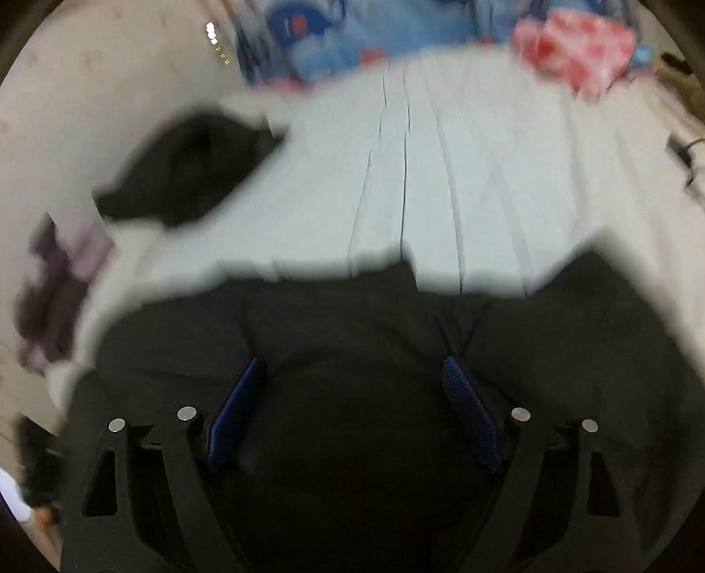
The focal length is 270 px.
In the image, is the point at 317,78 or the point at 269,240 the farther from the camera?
the point at 317,78

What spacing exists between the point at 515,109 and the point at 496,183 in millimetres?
214

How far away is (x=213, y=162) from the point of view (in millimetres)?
476

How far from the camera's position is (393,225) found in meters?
0.274

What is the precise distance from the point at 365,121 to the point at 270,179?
219 mm

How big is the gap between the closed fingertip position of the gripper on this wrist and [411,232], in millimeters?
167

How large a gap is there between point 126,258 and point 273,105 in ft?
2.182

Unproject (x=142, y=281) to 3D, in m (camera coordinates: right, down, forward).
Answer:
(-0.461, -0.013, 0.470)

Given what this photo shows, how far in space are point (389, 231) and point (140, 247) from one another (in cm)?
57.6

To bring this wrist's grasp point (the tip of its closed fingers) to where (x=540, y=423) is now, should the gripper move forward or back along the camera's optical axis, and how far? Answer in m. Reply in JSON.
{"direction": "back", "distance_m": 0.068}

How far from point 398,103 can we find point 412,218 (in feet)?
1.150

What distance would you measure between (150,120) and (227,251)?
3.347 ft

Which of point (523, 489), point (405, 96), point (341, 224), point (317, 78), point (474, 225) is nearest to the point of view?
point (523, 489)

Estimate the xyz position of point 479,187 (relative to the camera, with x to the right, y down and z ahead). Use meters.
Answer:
(0.134, -0.104, 0.248)

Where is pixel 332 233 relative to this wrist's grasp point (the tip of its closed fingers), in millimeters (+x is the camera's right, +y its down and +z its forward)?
(-23, -99, 182)

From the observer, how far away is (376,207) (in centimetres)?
30.2

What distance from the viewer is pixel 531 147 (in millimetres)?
246

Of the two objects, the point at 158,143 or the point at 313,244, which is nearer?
the point at 313,244

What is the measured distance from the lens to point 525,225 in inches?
7.93

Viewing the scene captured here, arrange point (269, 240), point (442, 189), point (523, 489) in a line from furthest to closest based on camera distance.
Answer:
point (269, 240) > point (442, 189) > point (523, 489)

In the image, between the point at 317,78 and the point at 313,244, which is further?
the point at 317,78

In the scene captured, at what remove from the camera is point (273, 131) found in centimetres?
59.3

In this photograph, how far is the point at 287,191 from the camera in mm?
427

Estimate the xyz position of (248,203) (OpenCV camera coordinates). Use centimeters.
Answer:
(-19.4, -15.9, 47.1)

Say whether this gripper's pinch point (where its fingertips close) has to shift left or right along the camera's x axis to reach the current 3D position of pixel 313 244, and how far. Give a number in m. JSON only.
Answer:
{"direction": "left", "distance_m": 0.045}

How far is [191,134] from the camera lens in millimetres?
523

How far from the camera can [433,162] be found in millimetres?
303
